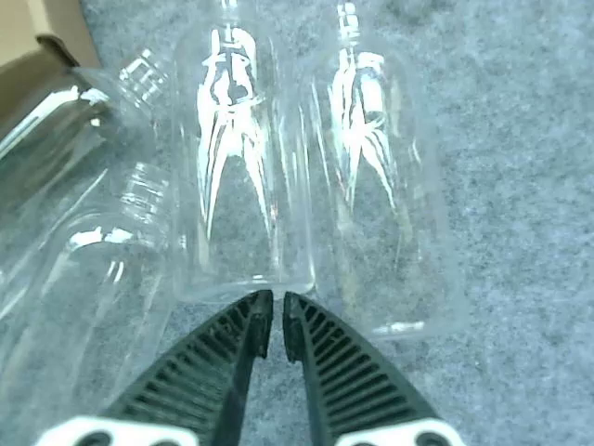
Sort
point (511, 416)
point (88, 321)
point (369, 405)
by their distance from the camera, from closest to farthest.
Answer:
point (369, 405)
point (511, 416)
point (88, 321)

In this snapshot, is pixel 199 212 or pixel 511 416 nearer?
pixel 511 416

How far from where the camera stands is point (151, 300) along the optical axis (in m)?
0.150

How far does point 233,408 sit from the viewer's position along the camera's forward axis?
88 millimetres

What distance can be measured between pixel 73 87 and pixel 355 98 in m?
0.098

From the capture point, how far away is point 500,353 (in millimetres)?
135

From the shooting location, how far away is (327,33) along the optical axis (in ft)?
0.558

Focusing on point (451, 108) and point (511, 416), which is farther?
point (451, 108)

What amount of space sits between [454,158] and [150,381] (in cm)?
12.2

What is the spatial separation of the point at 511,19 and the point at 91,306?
0.193 m

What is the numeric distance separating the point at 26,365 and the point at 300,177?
119 millimetres

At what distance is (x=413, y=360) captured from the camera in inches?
5.40

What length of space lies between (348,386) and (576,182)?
0.114 meters

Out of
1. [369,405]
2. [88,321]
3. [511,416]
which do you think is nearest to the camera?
[369,405]

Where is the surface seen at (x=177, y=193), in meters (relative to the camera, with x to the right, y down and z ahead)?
(-0.049, -0.011, 0.159)

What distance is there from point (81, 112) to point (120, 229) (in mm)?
43

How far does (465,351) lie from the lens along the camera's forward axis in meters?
0.136

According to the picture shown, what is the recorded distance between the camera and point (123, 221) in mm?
158

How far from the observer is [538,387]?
0.433 feet

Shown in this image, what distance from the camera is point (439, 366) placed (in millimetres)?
136

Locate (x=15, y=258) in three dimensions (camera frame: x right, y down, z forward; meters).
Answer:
(-0.111, 0.013, 0.159)

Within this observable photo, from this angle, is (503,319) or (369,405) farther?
(503,319)

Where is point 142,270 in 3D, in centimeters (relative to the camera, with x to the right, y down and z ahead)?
(-6.0, 1.7, 15.3)
